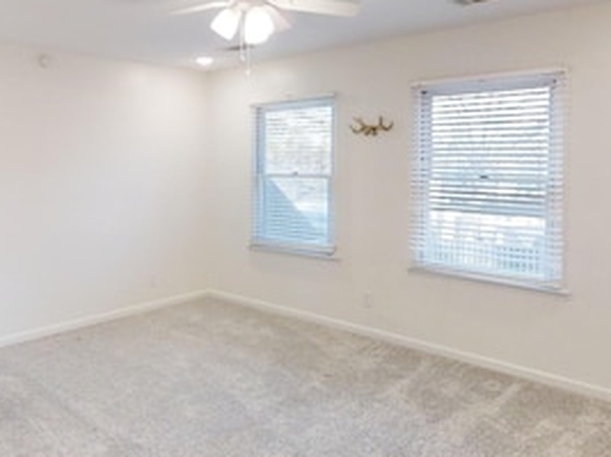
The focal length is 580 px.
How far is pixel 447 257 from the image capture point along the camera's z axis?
420 cm

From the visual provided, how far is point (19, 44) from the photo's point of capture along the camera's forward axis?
399cm

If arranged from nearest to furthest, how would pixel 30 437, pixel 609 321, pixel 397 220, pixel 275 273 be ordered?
pixel 30 437
pixel 609 321
pixel 397 220
pixel 275 273

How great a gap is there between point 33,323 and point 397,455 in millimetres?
2904

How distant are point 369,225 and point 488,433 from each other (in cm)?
178

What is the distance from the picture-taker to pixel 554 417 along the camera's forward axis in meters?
3.41

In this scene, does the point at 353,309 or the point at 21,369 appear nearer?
the point at 21,369

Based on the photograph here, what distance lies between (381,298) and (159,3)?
2.67 metres

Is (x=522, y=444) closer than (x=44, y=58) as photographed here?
Yes

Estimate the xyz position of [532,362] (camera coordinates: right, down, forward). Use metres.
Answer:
(1.37, 0.80, 3.91)

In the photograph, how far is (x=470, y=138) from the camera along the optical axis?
13.1ft

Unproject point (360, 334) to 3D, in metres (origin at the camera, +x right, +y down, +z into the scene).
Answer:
(0.39, 0.79, 4.67)

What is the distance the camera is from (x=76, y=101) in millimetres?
4445

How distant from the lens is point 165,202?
17.3ft

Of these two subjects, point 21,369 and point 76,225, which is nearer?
point 21,369

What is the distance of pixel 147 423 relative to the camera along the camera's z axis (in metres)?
3.10

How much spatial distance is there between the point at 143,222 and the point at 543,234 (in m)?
3.19

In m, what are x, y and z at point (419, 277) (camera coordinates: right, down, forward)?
(0.78, 0.33, 4.34)

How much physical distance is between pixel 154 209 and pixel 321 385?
2372 mm

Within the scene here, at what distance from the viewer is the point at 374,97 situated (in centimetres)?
439

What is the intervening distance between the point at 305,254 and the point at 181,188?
137 cm

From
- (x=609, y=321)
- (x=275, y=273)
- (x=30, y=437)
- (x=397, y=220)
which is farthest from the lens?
(x=275, y=273)

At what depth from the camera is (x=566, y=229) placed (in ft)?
12.1
